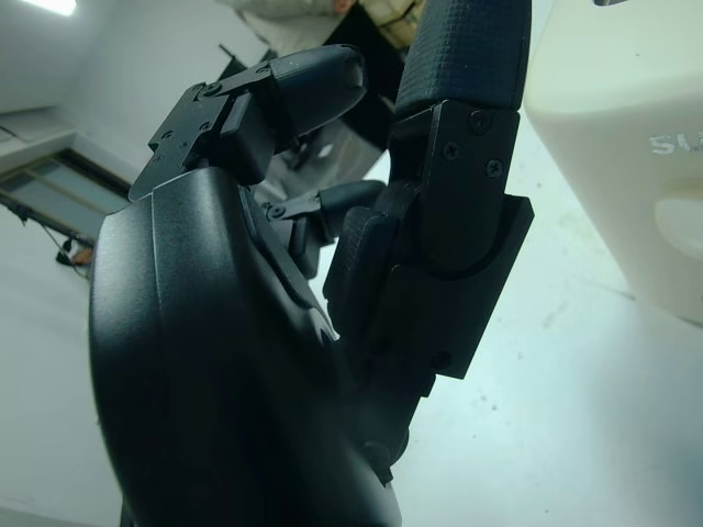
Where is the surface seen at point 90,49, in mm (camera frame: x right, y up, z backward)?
(-2217, 1799, -2807)

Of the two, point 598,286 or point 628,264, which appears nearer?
point 628,264

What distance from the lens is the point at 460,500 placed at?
0.198 m

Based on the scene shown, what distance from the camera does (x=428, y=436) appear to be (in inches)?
9.08

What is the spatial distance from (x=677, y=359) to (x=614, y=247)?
2.80 inches

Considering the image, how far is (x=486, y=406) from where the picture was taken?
8.36 inches

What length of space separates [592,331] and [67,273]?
2.710m

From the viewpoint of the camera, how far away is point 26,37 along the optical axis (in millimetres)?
2282

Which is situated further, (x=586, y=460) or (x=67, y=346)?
(x=67, y=346)

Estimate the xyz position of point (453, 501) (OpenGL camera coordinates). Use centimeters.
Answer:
(6.8, -15.3, -20.1)

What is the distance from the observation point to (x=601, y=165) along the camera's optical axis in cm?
9.9

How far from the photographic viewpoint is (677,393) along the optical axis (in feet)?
0.491

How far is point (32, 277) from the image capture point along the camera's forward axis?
193.9 cm

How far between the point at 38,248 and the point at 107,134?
5.185 feet

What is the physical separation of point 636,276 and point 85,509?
2.256 meters

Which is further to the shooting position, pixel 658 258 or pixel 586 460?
pixel 586 460

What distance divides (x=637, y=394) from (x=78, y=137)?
4.147 m

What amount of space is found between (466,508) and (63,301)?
2525mm

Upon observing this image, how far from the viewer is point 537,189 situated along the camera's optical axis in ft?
0.841

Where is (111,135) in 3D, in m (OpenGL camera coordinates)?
(-2.237, 1.152, -3.132)

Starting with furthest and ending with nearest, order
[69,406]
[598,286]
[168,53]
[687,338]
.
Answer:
[168,53], [69,406], [598,286], [687,338]

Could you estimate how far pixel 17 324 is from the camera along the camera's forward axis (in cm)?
173.9

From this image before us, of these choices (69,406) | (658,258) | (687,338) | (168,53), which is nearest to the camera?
(658,258)
